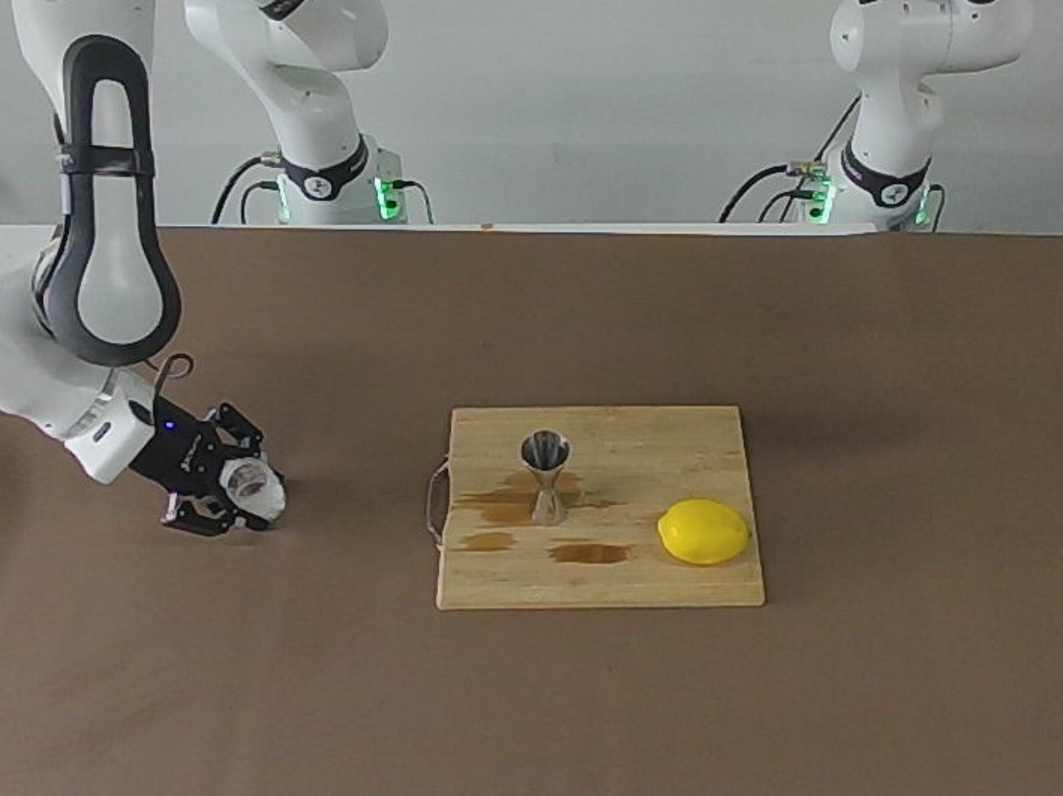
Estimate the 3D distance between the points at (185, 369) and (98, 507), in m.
0.195
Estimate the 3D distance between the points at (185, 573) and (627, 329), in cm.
57.4
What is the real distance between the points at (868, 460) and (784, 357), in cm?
16.8
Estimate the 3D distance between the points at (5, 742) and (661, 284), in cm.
86.2
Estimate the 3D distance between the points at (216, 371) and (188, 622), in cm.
32.0
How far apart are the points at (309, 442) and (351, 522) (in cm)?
11.9
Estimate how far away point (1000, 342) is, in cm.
113.7
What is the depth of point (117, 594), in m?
0.933
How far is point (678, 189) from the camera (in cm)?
201.2
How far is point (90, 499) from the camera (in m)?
0.999
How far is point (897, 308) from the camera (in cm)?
117.1
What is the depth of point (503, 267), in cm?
121.3
